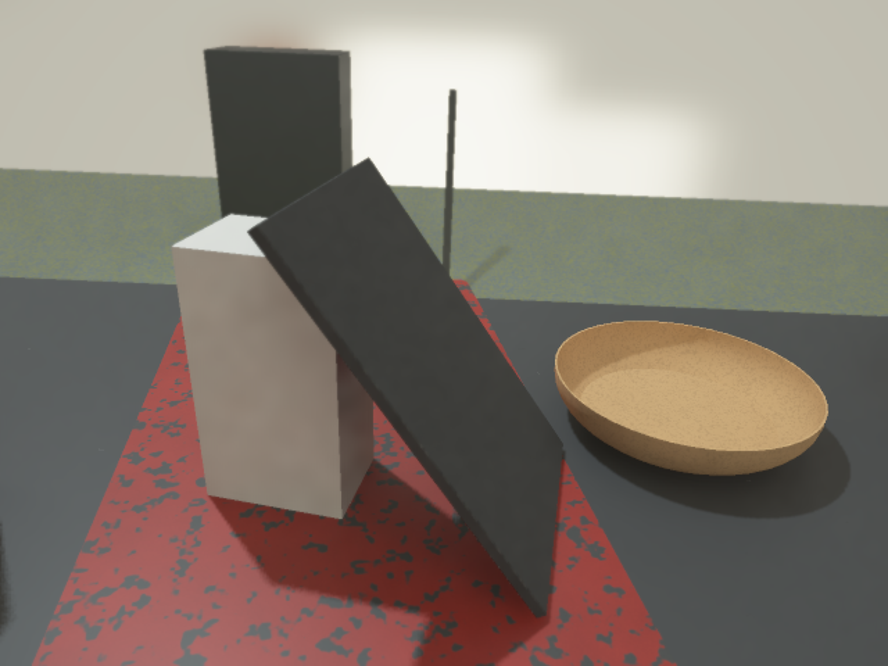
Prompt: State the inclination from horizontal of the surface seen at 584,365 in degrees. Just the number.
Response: 45

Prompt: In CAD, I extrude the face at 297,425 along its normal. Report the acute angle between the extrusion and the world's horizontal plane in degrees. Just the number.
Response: 0

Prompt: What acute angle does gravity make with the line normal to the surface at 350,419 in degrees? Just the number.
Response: 90

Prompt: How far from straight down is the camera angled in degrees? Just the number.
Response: 64

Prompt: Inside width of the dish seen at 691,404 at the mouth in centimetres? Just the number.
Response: 13

